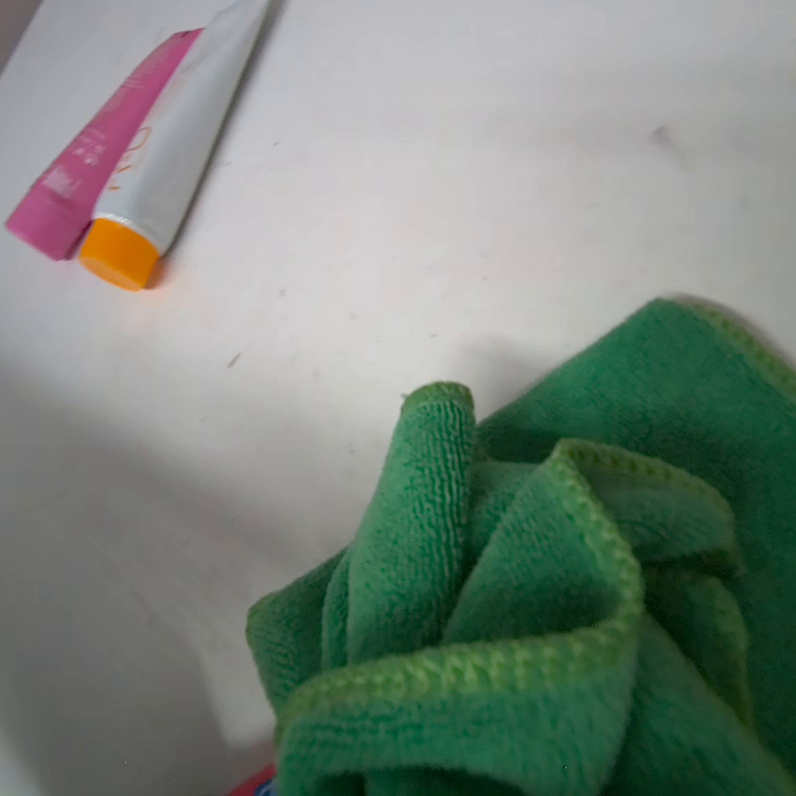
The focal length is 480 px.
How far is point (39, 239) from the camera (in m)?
0.247
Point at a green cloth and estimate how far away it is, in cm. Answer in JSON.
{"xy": [777, 683], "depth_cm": 7.8}
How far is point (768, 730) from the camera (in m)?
0.076
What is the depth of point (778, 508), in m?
0.087
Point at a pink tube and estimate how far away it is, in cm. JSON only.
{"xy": [50, 219], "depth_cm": 24.7}
